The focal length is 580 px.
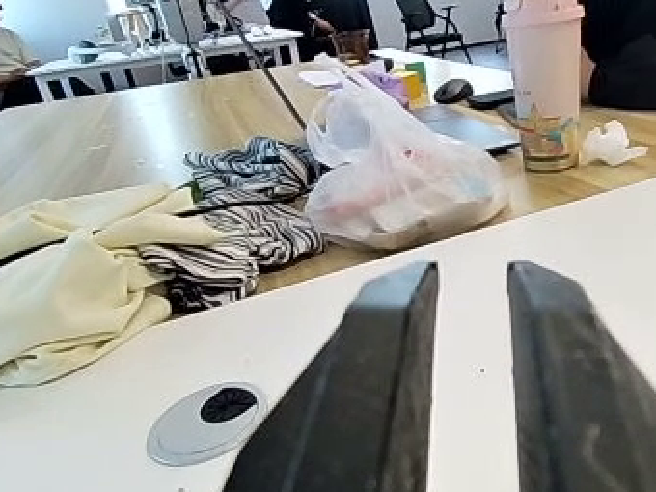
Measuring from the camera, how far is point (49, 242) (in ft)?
1.442

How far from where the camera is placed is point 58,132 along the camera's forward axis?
105.1 cm

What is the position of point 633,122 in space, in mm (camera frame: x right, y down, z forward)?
(390, -159, 685)

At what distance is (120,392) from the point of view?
0.348m

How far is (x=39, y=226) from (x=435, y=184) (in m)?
0.280

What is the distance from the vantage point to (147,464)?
0.293m

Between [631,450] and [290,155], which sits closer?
[631,450]

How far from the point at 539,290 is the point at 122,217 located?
0.394 m

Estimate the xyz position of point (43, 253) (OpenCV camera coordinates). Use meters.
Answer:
(-0.165, 0.004, 0.396)

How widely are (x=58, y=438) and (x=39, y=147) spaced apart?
737mm

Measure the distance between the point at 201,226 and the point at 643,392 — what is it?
42.3 cm

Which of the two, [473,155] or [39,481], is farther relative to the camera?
[473,155]

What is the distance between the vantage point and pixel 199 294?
43.9 centimetres

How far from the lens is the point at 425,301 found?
82 millimetres

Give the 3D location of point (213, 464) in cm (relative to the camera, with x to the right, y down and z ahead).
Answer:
(-4.9, 9.7, 28.2)

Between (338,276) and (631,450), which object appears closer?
(631,450)

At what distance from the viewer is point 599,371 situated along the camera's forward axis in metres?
0.061

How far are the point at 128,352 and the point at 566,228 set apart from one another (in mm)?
296

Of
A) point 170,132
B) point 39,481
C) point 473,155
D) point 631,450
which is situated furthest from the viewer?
point 170,132

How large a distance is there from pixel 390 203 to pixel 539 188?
0.163 m

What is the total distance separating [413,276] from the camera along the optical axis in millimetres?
85

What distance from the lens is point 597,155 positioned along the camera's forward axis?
1.842ft

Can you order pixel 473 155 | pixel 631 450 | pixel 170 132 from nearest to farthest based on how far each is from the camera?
pixel 631 450 → pixel 473 155 → pixel 170 132
